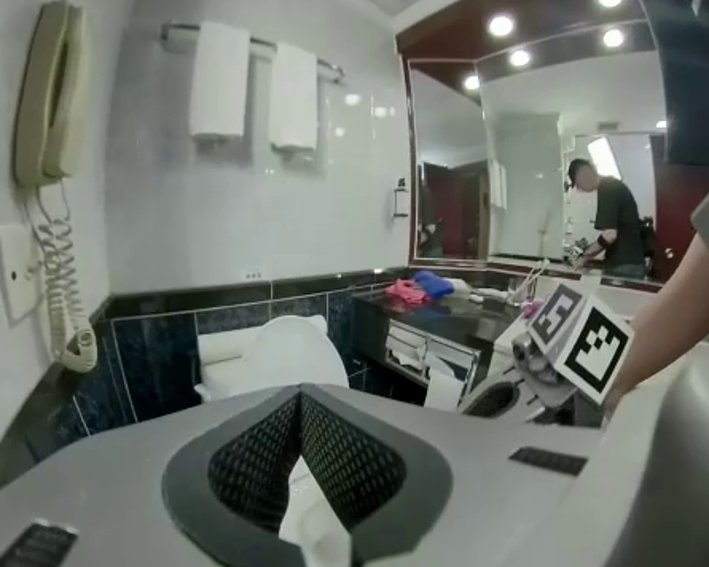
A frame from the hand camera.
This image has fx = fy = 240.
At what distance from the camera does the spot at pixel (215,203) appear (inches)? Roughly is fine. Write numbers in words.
twenty-two inches
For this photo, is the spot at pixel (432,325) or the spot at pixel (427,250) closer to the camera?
the spot at pixel (432,325)
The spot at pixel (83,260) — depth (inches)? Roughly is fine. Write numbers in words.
ten inches
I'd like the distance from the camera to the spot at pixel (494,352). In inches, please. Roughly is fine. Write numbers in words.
twenty-four inches
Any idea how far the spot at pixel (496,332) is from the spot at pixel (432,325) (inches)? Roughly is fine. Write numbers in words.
seven inches
